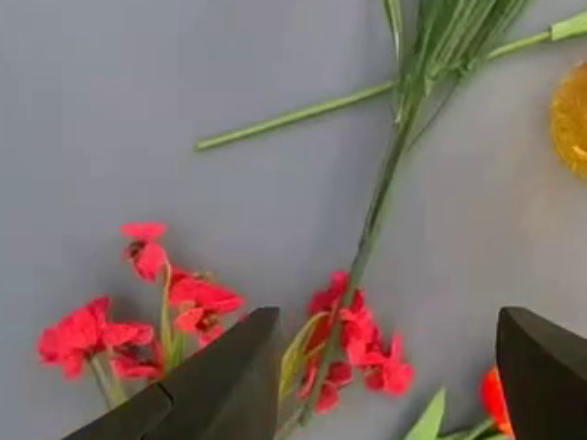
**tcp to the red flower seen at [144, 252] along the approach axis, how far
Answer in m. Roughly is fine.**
0.15 m

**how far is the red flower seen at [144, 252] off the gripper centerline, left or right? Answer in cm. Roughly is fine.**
left: 10 cm

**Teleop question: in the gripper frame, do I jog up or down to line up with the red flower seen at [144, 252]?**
down

